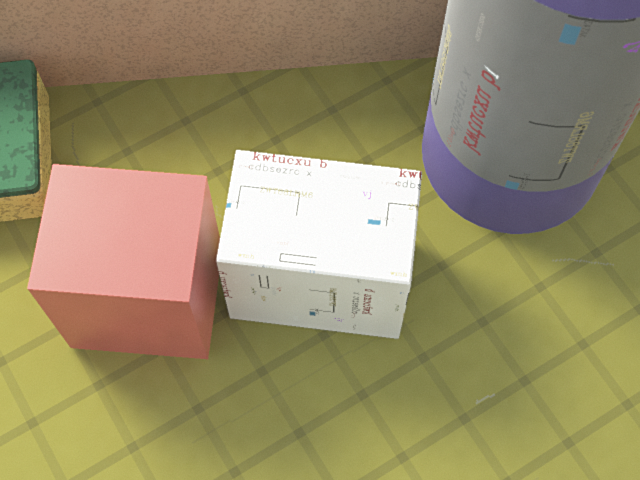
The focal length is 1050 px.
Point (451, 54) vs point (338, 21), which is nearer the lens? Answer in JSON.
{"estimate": "point (451, 54)"}
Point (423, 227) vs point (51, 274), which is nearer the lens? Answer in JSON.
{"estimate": "point (51, 274)"}
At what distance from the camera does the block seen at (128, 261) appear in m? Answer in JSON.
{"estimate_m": 0.35}
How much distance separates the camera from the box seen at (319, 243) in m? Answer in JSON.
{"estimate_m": 0.36}
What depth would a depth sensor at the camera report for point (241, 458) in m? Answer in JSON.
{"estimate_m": 0.40}
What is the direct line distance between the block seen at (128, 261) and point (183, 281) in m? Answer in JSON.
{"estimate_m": 0.02}
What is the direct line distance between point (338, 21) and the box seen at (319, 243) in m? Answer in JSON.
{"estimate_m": 0.12}
